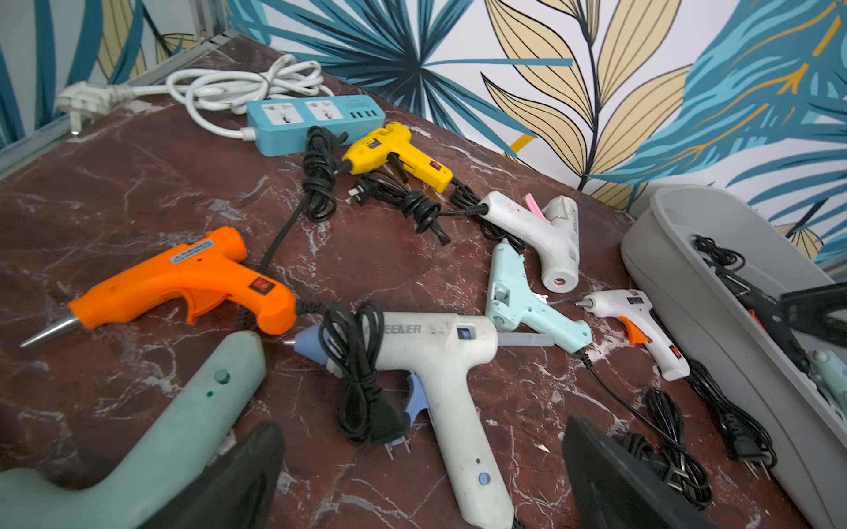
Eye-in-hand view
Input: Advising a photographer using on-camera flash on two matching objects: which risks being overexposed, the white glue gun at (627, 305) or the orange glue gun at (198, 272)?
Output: The orange glue gun
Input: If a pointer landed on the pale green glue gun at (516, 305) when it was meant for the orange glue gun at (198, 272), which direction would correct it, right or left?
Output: Left
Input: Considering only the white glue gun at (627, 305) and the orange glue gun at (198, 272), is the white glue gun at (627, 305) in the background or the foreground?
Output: The background
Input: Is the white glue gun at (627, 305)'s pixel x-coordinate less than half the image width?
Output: No
